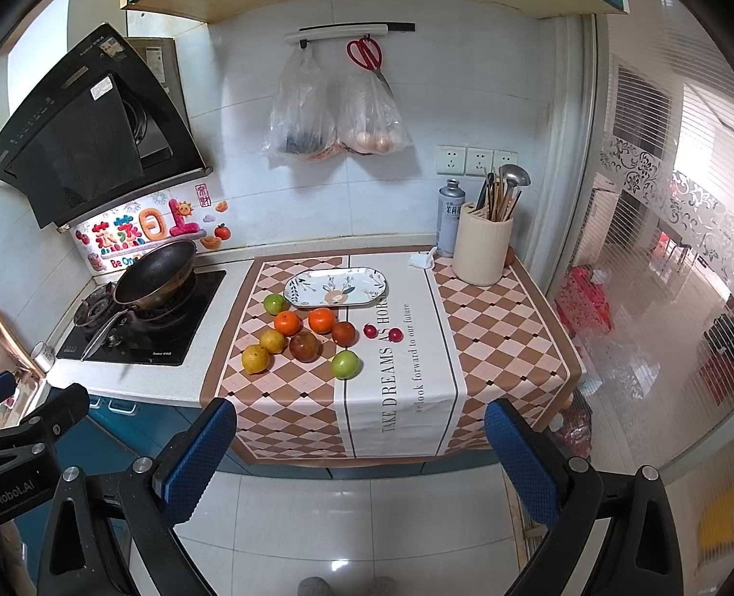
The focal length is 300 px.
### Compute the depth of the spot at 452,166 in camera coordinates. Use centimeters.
About 81.3 cm

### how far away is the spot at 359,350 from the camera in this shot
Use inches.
About 25.9 in

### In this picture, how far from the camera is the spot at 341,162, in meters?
About 0.805 m

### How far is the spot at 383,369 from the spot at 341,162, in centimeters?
About 58.6 cm

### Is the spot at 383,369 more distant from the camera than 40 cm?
Yes

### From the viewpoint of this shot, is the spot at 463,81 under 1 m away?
Yes

